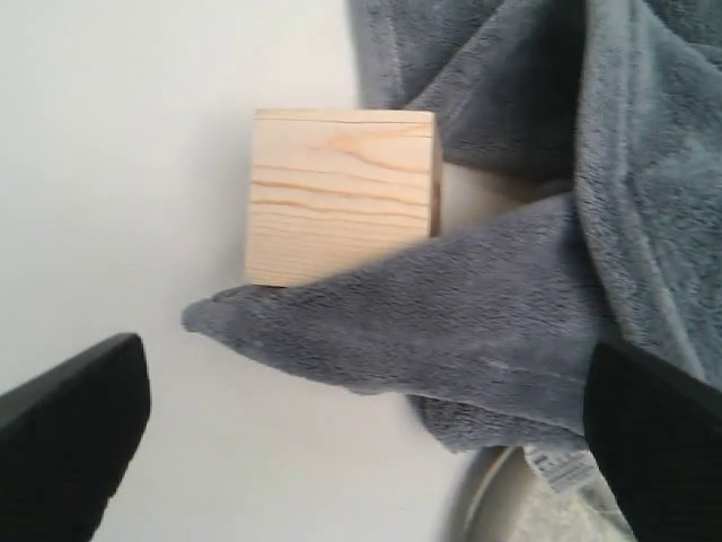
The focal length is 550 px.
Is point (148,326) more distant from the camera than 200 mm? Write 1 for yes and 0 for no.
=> 1
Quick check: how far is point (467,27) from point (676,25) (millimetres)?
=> 103 mm
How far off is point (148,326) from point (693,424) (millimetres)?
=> 306 mm
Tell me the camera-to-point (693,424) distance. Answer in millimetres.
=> 86 mm
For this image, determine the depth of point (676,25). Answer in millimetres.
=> 282 mm
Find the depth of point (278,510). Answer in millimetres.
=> 310 mm
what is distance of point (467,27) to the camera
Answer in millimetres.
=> 307 mm
